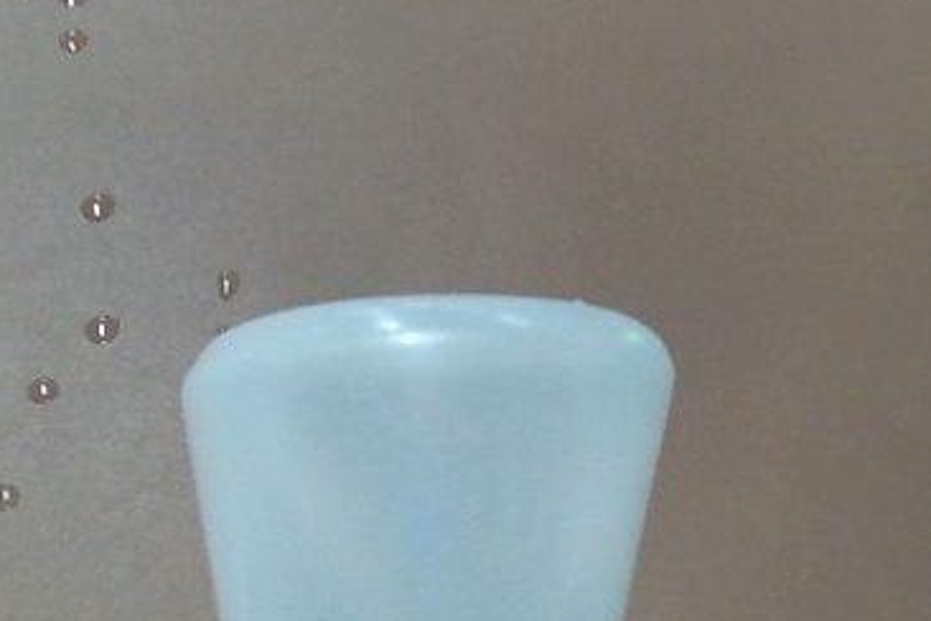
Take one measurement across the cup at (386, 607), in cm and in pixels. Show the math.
Real size ≈ 5.4 cm
Edge pixels: (220, 607), (624, 607)
Size in pixels = 624 - 220 = 404 px
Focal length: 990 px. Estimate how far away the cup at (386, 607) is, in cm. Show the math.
Distance = focal length * real size / size in pixels = 990 * 5.4 / 404 = 13.2 cm
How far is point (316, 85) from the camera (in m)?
0.378
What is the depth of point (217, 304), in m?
0.337
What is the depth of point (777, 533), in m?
0.347
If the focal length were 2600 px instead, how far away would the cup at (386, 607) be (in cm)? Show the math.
Distance = focal length * real size / size in pixels = 2600 * 5.4 / 404 = 34.8 cm
